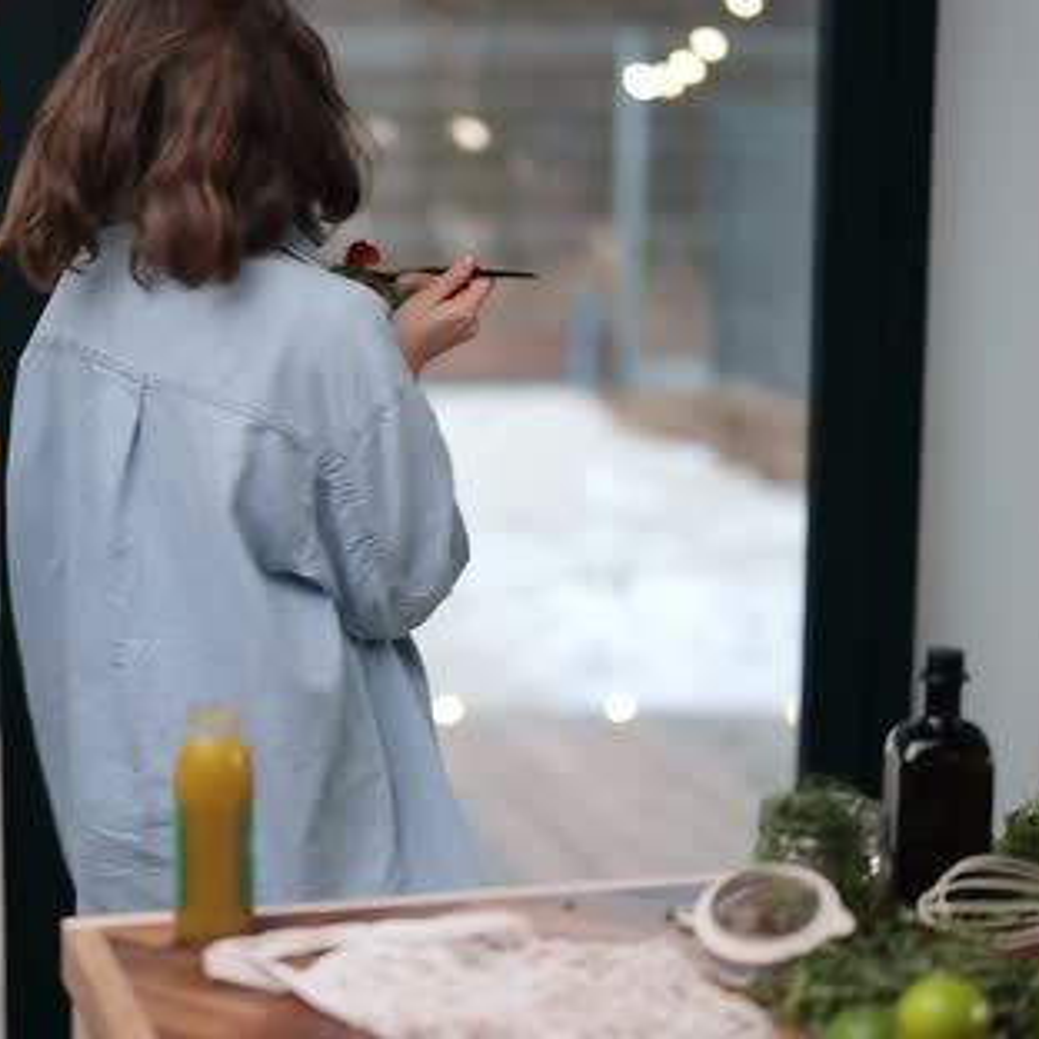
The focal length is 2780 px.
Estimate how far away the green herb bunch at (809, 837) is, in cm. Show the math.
Edges: (849, 786), (850, 908)
True span ≈ 8.4 cm
Apparent span = √((850 − 849)² + (908 − 786)²) = 122 px
Depth = focal length × true span / apparent span = 2780 × 8.4 / 122 = 191.4 cm
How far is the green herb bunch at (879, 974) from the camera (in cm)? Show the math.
Edges: (771, 972), (1033, 975)
True span ≈ 16.8 cm
Apparent span = √((1033 − 771)² + (975 − 972)²) = 262 px
Depth = focal length × true span / apparent span = 2780 × 16.8 / 262 = 178.3 cm
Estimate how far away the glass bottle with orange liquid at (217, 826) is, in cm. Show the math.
Edges: (212, 707), (215, 940)
True span ≈ 16.0 cm
Apparent span = √((215 − 212)² + (940 − 707)²) = 233 px
Depth = focal length × true span / apparent span = 2780 × 16.0 / 233 = 190.9 cm
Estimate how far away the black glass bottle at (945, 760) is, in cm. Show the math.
Edges: (934, 645), (934, 882)
True span ≈ 16.9 cm
Apparent span = 882 − 645 = 237 px
Depth = focal length × true span / apparent span = 2780 × 16.9 / 237 = 198.2 cm
